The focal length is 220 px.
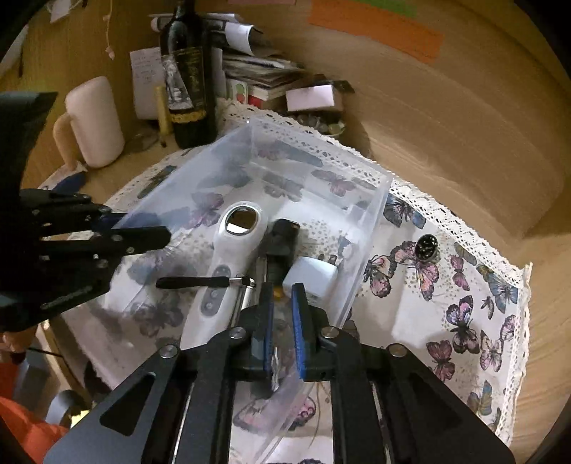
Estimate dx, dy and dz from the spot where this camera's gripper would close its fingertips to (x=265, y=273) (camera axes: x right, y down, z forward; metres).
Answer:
(-0.013, -0.006, 0.050)

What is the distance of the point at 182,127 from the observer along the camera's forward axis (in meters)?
0.274

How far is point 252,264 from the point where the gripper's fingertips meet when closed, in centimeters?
5.8

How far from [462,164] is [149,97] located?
0.556 meters

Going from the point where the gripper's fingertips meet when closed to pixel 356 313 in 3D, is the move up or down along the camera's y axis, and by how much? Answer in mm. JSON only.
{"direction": "down", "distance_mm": 34}

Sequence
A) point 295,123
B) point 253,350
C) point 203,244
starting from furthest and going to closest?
1. point 295,123
2. point 203,244
3. point 253,350

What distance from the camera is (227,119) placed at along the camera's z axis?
312 mm

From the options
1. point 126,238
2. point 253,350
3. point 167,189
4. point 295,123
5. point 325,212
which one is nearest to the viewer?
point 253,350

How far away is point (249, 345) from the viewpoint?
0.077 meters

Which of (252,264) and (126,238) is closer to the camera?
(126,238)

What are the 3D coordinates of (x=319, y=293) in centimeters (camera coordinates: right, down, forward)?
(2.9, 4.1, 15.5)

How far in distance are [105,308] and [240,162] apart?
0.216 m

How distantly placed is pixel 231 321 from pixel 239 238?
6.4 centimetres

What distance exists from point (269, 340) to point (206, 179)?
0.560 feet

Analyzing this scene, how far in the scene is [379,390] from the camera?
6.0 cm

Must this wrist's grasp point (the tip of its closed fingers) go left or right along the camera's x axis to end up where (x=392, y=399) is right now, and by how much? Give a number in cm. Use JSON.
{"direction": "right", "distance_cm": 3.5}

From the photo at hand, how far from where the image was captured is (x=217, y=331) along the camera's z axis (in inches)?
5.82

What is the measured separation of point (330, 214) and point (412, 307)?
141mm

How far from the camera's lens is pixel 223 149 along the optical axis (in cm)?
19.9

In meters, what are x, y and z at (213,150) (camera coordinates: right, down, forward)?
(-0.060, -0.079, 0.185)

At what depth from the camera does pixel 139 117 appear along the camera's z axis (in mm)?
325

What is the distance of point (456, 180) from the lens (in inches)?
10.83

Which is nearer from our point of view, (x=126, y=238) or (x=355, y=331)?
(x=126, y=238)

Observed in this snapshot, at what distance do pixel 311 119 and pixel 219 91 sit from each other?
0.146 metres

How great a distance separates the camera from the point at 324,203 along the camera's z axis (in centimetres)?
25.8

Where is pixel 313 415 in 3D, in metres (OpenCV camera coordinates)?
(0.026, 0.139, 0.129)
